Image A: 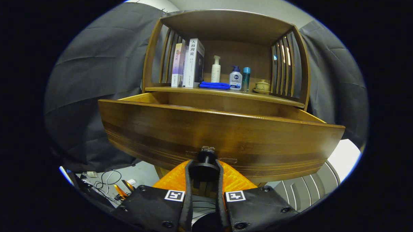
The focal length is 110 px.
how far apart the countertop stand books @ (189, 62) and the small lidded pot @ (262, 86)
38.0 centimetres.

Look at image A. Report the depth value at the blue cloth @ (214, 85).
48.2 centimetres.

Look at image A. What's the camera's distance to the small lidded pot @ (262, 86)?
50.0 centimetres.

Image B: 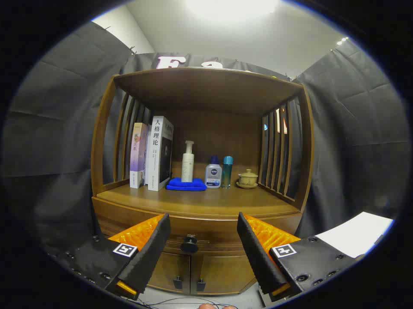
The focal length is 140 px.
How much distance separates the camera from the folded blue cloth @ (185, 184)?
46.5 centimetres.

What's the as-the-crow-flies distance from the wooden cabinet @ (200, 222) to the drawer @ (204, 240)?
5.8 centimetres.

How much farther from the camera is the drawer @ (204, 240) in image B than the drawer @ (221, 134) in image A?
12.6 centimetres.

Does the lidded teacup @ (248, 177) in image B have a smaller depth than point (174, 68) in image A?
No.

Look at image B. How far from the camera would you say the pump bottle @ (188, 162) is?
53.2 centimetres.

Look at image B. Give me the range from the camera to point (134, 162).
41.2 centimetres.

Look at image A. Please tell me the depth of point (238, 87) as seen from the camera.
51.6 centimetres.

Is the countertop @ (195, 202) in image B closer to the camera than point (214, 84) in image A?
Yes.

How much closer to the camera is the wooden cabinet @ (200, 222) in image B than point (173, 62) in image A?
16.5 centimetres.

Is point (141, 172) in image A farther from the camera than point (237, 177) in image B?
Yes.

